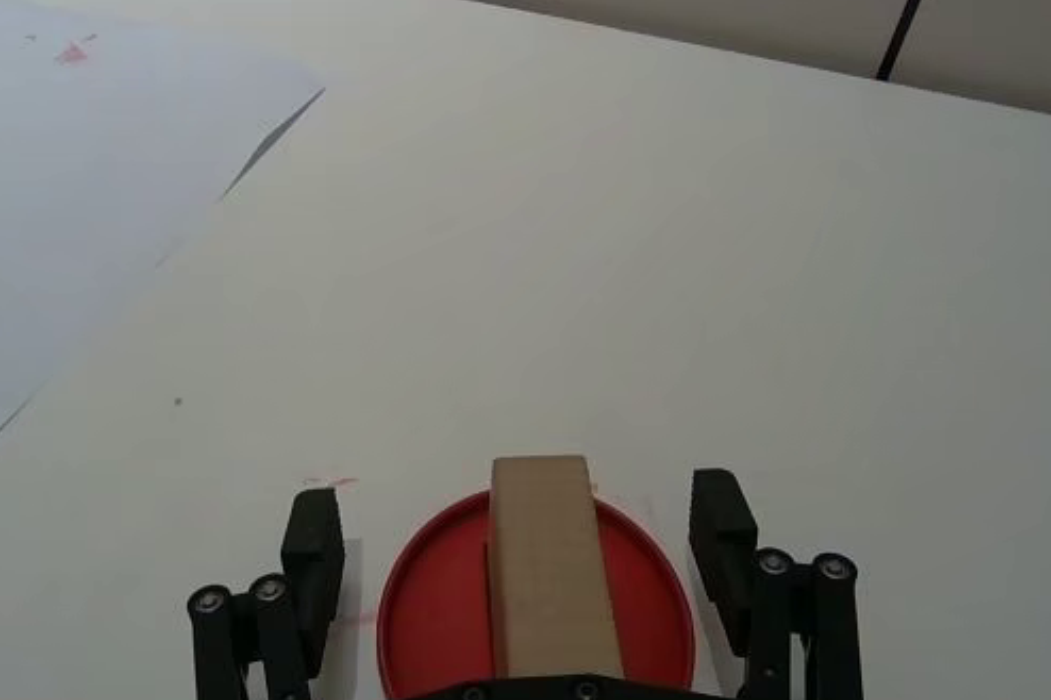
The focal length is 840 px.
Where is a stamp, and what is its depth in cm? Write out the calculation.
Position in the image: (552, 571)
Endpoints: (490, 572), (602, 564)
Span in the image = √((602 − 490)² + (572 − 564)²) = 112 px
Actual span ≈ 2.1 cm
Depth = focal length × actual span ÷ span in the image = 840 × 2.1 ÷ 112 = 15.8 cm
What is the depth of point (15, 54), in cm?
31.9
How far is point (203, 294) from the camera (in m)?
0.24
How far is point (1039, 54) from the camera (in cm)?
30.6
